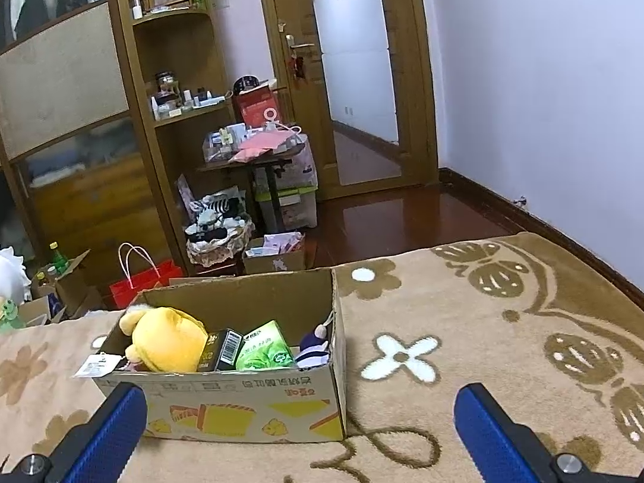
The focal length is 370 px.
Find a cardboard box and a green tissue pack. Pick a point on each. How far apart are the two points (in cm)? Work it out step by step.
Cardboard box: pixel (237, 412), depth ~ 31.1 cm
Green tissue pack: pixel (267, 346), depth ~ 33.3 cm
Difference in the image plane ~ 6.3 cm
Depth difference = 33.3 - 31.1 = 2.2 cm
Total distance = sqrt(difference in the image plane**2 + depth difference**2) = sqrt(6.3**2 + 2.2**2) = 6.7 cm
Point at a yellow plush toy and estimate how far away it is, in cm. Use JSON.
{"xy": [169, 337], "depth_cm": 34.4}
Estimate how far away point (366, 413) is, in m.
0.346
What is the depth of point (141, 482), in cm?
31.2
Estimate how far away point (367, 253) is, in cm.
156.8
